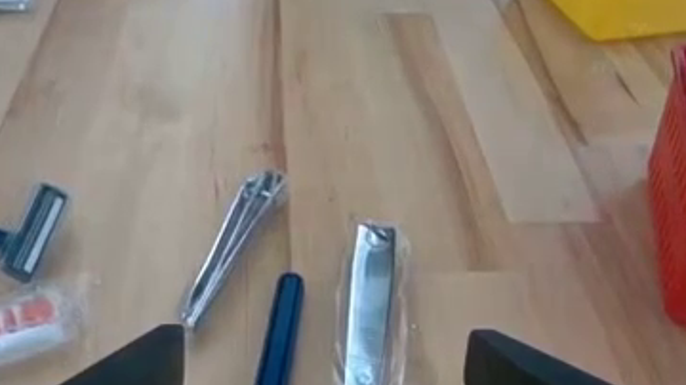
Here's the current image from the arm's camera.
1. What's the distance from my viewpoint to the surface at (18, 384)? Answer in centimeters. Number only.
19.2
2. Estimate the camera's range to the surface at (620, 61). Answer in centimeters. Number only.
36.8
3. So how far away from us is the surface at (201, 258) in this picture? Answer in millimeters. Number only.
239
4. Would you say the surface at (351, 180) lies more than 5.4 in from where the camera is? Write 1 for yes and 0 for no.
1
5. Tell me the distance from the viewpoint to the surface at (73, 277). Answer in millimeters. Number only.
225
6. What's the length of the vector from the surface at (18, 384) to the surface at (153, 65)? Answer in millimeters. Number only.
192
